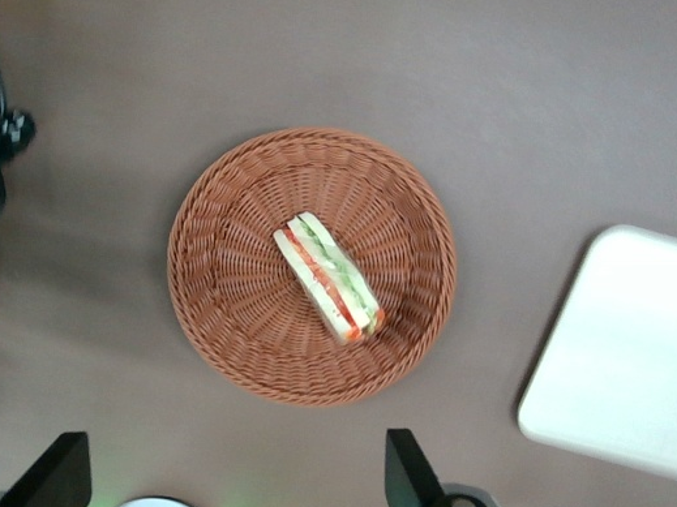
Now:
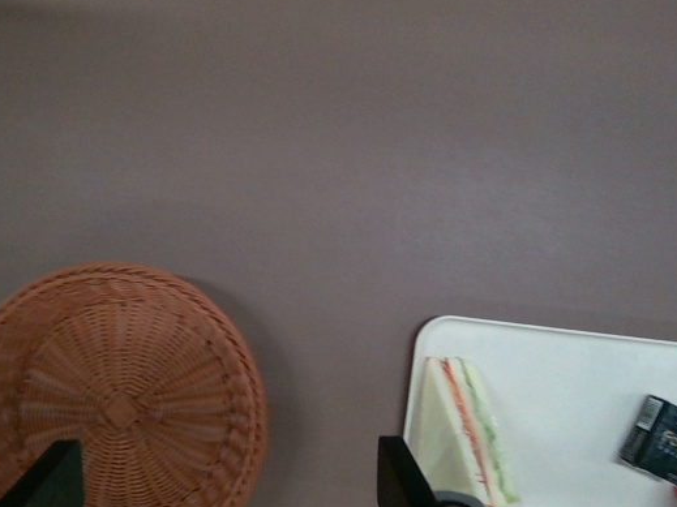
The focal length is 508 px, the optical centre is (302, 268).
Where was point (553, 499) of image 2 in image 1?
[666, 397]
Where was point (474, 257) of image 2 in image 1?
[668, 176]
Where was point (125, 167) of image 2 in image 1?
[348, 29]
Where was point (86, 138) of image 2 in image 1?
out of view
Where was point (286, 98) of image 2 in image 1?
out of view
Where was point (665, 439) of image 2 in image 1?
out of view
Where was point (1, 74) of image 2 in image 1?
out of view
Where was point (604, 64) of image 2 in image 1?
out of view
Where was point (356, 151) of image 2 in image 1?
[586, 49]
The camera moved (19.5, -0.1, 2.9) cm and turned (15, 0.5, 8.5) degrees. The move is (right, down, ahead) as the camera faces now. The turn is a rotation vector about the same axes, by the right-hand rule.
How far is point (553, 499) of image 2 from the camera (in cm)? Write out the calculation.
Same point in image 1: (666, 397)
Lens distortion: small
With the camera's turn undone = (666, 397) rotated by (-15, -0.5, -8.5) degrees = (720, 487)
Shift in x = 720 - 553 = 167 px
Pixels from centre = 720 - 302 = 418 px
Depth = (focal length · move right - pixels from centre · move ahead) / shift = (508 · 19.5 - 418 · 2.9) / 167 = (9906 - 1212.2) / 167 = 8693.8 / 167 = 52.1 cm
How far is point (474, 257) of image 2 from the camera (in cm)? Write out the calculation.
Same point in image 1: (668, 176)
Lens distortion: small
With the camera's turn undone = (668, 176) rotated by (-15, -0.5, -8.5) degrees = (645, 259)
Shift in x = 645 - 474 = 171 px
Pixels from centre = 645 - 302 = 343 px
Depth = (focal length · move right - pixels from centre · move ahead) / shift = (508 · 19.5 - 343 · 2.9) / 171 = (9906 - 994.7) / 171 = 8911.3 / 171 = 52.1 cm
